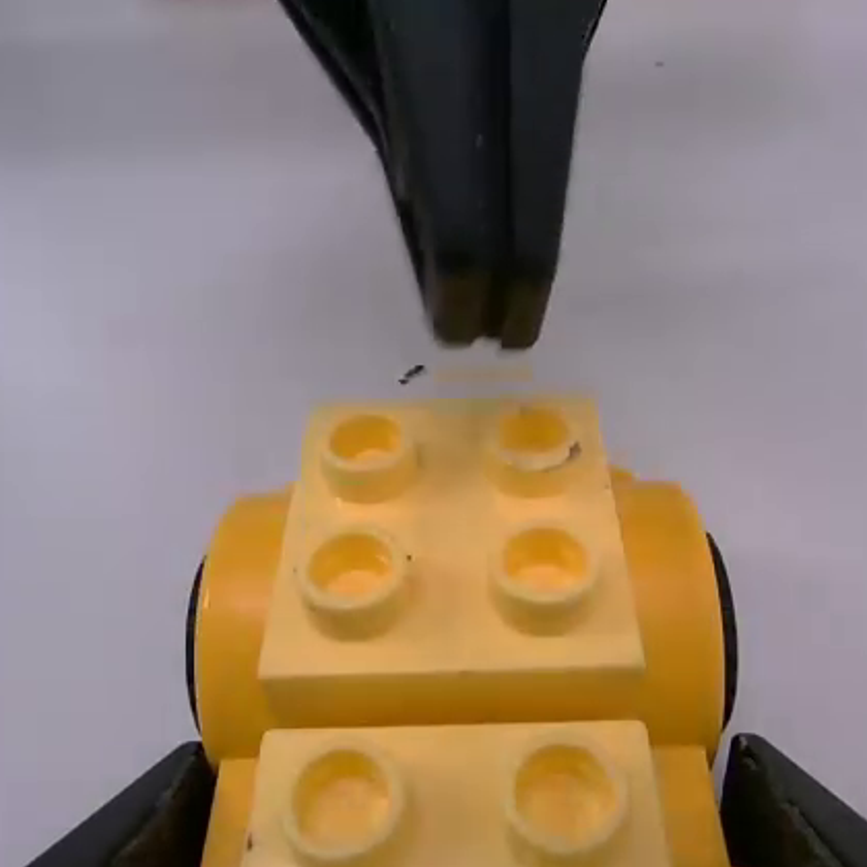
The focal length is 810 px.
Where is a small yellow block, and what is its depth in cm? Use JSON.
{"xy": [440, 851], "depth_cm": 6.1}
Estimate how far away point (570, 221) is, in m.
0.19
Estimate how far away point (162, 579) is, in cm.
12.9
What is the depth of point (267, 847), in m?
0.06
